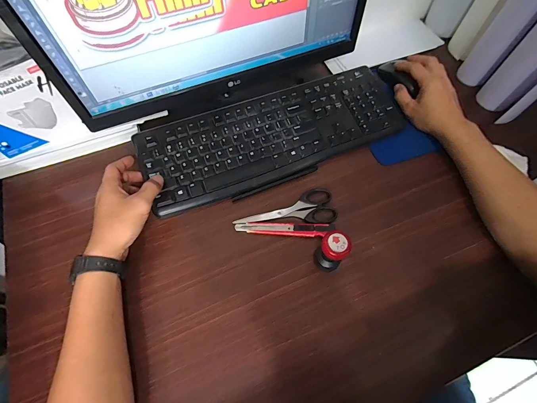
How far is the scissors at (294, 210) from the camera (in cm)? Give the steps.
Edge pixels: (232, 222), (336, 214)
True size across the line of sight ≈ 15.9 cm
Apparent size = √((336 − 232)² + (222 − 214)²) = 104 px
Focal length ≈ 290 px
Depth = focal length × true size / apparent size = 290 × 15.9 / 104 = 44.3 cm
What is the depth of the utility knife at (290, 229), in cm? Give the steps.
Edge pixels: (234, 227), (335, 230)
True size across the line of sight ≈ 14.8 cm
Apparent size = √((335 − 234)² + (230 − 227)²) = 101 px
Depth = focal length × true size / apparent size = 290 × 14.8 / 101 = 42.5 cm
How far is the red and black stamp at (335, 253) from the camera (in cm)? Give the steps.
Edge pixels: (345, 234), (318, 266)
True size across the line of sight ≈ 5.6 cm
Apparent size = √((345 − 318)² + (266 − 234)²) = 42 px
Depth = focal length × true size / apparent size = 290 × 5.6 / 42 = 38.7 cm
